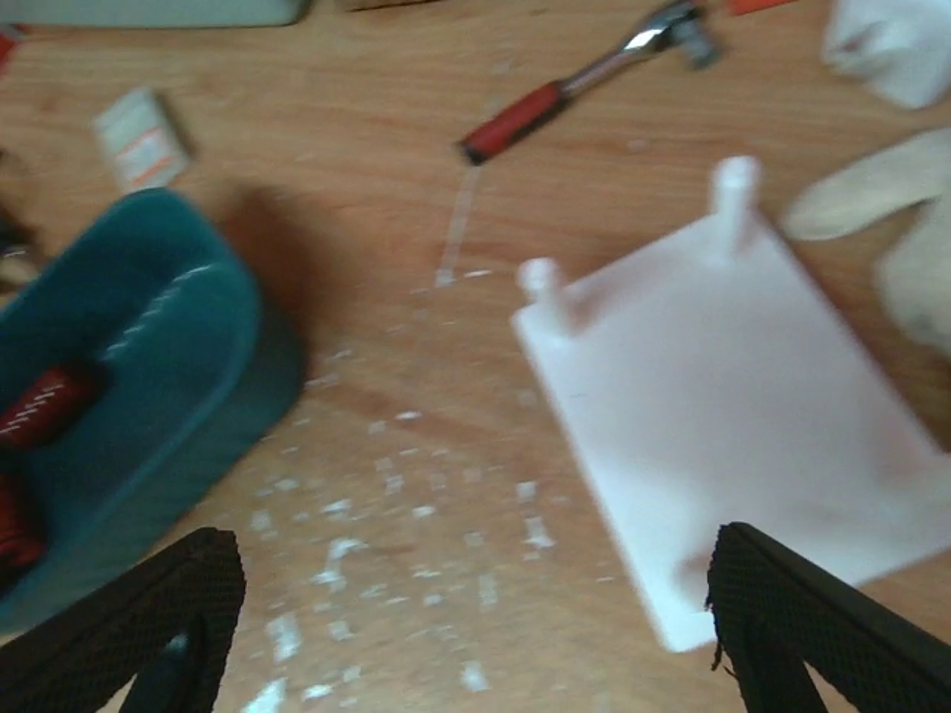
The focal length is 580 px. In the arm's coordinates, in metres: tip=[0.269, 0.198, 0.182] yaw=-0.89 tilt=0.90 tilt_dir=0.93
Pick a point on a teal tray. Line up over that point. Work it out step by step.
Teal tray: pixel (135, 403)
Where the gripper would land: (600, 576)
Error right in the picture ≈ -0.279 m
Error up in the picture ≈ 0.102 m
Picture right, in the arm's axes = (cos(yaw), sin(yaw)) = (cos(-0.89), sin(-0.89)) = (0.629, -0.777)
Picture up, in the arm's axes = (-sin(yaw), cos(yaw)) = (0.777, 0.629)
Move = error right × picture right + error up × picture up = -0.279 × (0.629, -0.777) + 0.102 × (0.777, 0.629) = (-0.096, 0.281) m
Goal = tip + move = (0.269, 0.198) + (-0.096, 0.281) = (0.173, 0.479) m
Length of the move = √((-0.096)² + 0.281²) = 0.297 m
Lined up already (within 0.02 m)? 0.297 ≥ 0.02, so no
